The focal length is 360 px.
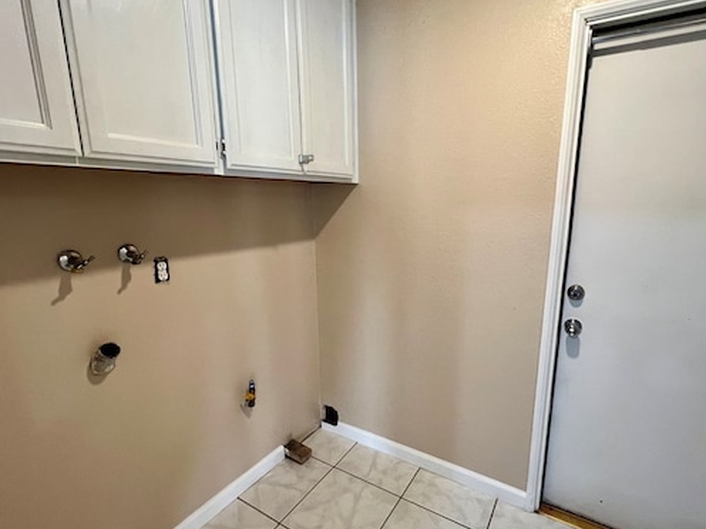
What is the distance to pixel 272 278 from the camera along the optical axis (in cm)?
178

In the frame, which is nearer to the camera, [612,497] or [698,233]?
[698,233]

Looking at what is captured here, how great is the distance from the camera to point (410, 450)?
1870 mm

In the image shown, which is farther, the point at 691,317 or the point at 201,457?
the point at 201,457

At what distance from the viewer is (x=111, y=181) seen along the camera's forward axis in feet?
3.93

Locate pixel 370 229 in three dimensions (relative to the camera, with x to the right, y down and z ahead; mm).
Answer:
(94, -169, 1769)

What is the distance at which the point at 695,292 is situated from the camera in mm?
1174

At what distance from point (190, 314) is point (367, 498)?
1.17 meters

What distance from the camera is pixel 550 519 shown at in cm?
150

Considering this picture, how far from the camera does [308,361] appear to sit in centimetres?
207

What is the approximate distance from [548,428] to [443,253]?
90cm

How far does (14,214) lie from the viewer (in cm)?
102

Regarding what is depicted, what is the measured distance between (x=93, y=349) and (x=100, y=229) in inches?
14.9

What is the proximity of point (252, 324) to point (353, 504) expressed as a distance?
3.13ft

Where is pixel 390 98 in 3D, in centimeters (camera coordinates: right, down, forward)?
(17, -73, 160)

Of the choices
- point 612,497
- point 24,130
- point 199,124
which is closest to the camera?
point 24,130

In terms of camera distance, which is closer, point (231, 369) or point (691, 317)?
point (691, 317)

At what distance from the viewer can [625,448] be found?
53.7 inches

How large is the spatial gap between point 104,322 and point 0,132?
0.64 metres

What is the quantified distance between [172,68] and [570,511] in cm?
225

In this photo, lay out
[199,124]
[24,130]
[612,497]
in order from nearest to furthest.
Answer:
[24,130] < [199,124] < [612,497]

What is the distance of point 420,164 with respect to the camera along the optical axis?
1567 mm

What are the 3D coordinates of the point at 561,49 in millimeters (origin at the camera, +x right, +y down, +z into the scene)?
(719, -738, 1217)
